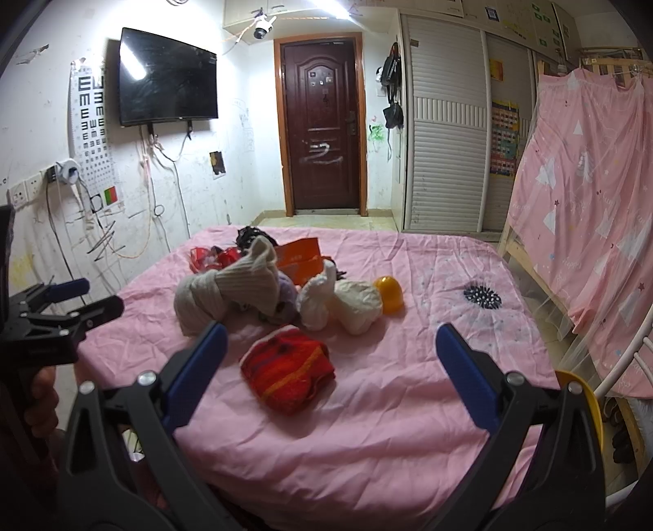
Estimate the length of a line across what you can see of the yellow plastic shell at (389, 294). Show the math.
Actual span ≈ 4.2 cm
Edge pixels: (384, 276), (396, 313)
Apparent span = sqrt((396 - 384)^2 + (313 - 276)^2) = 39 px
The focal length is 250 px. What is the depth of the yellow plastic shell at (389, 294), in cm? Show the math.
Depth = focal length * actual span / apparent span = 250 * 4.2 / 39 = 26.9 cm
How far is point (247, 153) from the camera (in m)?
2.301
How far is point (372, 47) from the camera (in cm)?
182.9
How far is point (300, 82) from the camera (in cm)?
218.4
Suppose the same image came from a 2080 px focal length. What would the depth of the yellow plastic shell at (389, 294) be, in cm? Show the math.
Depth = focal length * actual span / apparent span = 2080 * 4.2 / 39 = 224.0 cm
